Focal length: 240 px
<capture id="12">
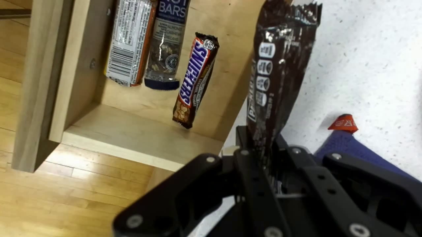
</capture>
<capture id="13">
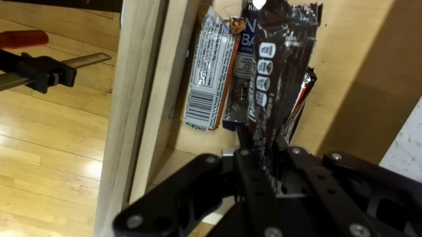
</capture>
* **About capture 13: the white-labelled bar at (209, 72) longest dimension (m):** 0.115
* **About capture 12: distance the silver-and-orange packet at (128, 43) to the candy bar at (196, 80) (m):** 0.089
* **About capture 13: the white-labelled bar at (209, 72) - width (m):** 0.039
